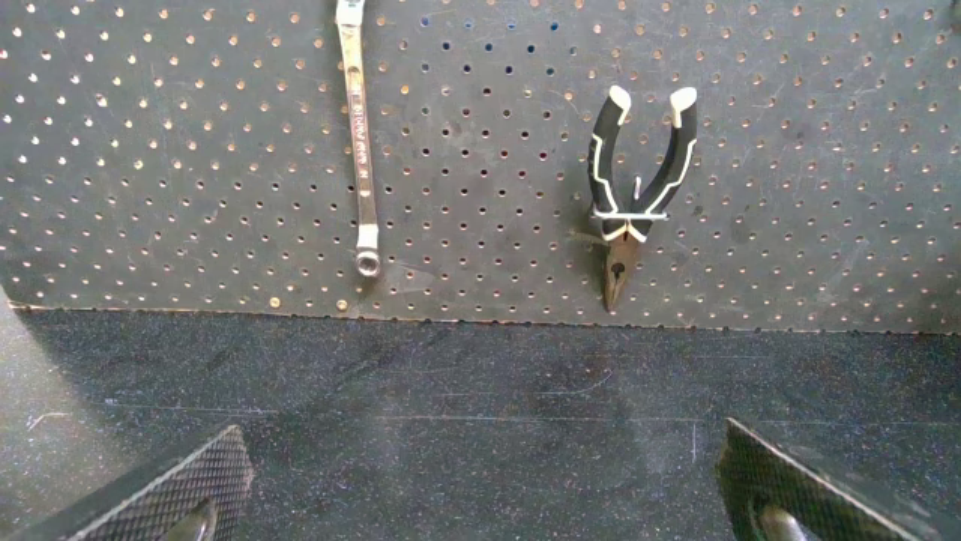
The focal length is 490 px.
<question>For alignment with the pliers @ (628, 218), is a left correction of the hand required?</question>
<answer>Nope</answer>
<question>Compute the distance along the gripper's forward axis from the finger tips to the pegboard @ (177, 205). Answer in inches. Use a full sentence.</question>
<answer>Only counting the approach direction, the pegboard @ (177, 205) is forward of the fingertip plane by 9.5 in.</answer>
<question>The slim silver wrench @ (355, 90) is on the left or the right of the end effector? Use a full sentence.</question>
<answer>The slim silver wrench @ (355, 90) is positioned to the gripper's left.</answer>
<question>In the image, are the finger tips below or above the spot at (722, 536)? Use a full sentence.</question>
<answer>The finger tips appear above the spot at (722, 536) in the image.</answer>
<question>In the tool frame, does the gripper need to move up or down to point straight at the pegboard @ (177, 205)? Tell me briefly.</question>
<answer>Move the gripper down.</answer>
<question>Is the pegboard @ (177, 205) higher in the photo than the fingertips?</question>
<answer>Yep.</answer>
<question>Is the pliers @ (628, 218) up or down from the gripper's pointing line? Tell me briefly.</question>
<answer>It's down in the gripper's frame.</answer>
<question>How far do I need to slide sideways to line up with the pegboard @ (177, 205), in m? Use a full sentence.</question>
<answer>Measured left/right from the fingertips, the pegboard @ (177, 205) sits 0.222 m left.</answer>
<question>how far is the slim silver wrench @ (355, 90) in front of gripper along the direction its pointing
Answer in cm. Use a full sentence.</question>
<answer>Projected onto the approach axis, the distance from the fingertips to the slim silver wrench @ (355, 90) comes to 24.0 cm.</answer>
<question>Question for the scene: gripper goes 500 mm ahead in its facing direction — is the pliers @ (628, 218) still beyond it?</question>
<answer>Nope</answer>
